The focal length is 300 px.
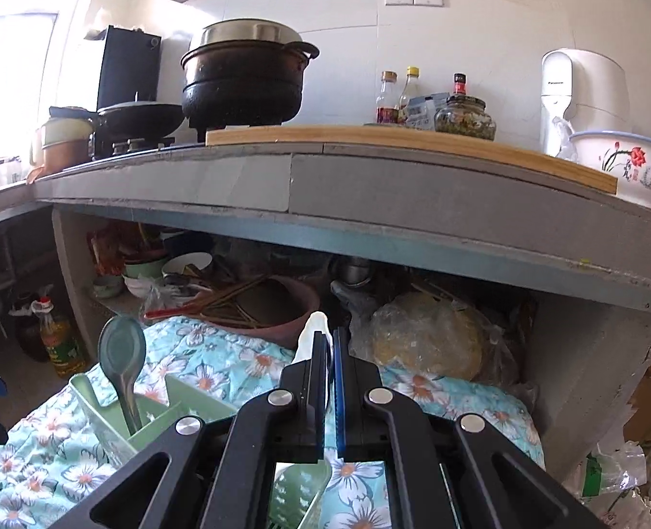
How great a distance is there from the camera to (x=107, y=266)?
86.0 centimetres

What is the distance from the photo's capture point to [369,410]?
7.5cm

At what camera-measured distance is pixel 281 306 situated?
2.117ft

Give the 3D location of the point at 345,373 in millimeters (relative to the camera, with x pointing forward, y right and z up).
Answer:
(92, 7, -35)

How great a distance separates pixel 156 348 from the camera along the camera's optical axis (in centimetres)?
38.3

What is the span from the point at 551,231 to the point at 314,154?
0.22 metres

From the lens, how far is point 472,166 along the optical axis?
0.21 meters

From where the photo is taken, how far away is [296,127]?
0.27 m

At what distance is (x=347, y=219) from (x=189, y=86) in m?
0.49

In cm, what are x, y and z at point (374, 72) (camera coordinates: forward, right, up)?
(69.9, 13.7, 53.8)

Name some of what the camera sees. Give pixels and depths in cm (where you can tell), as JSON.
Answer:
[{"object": "flowered basin", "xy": [633, 171]}, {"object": "holder", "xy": [156, 411]}, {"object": "metal spoon", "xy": [122, 359], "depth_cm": 18.6}, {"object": "white spoon", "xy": [312, 334]}]

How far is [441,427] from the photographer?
69 mm

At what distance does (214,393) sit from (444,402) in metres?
0.28

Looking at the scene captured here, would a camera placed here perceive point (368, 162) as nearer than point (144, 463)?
No

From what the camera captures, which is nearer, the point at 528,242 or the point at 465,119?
the point at 528,242

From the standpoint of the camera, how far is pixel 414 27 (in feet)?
1.99

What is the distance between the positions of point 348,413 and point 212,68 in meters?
0.60

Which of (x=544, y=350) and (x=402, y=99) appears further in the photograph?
(x=402, y=99)
